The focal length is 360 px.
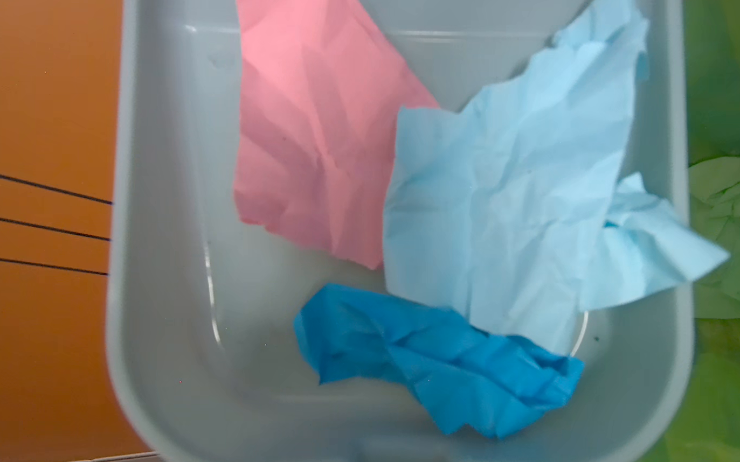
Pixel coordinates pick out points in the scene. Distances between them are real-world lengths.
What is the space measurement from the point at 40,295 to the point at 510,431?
42.5 centimetres

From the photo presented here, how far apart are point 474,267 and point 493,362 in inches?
0.90

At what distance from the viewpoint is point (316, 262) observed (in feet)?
0.33

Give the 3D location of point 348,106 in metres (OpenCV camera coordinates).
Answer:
(-0.005, -0.030, 0.097)

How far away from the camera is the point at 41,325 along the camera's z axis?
369mm

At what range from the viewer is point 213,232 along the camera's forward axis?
0.10 meters

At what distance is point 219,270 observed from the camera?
0.329ft

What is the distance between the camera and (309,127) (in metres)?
0.10

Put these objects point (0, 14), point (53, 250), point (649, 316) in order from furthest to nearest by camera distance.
point (53, 250) > point (0, 14) > point (649, 316)

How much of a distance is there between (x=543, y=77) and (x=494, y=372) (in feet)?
0.24

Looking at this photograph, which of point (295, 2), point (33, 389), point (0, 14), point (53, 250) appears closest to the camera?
point (295, 2)

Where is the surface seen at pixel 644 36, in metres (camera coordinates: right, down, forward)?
(0.069, -0.045, 0.087)

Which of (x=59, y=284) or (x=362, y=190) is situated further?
(x=59, y=284)

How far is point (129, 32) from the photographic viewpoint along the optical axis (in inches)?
3.57

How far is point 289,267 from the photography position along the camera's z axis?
99 mm

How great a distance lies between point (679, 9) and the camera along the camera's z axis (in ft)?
0.27

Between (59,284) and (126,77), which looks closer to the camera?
(126,77)

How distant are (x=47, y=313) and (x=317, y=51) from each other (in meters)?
0.41

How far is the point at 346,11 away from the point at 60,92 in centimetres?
27.1

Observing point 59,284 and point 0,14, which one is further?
point 59,284

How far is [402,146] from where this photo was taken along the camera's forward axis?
0.09 metres

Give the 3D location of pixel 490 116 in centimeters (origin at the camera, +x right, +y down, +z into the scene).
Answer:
(3.2, -2.8, 9.4)

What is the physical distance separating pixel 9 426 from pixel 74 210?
0.975ft
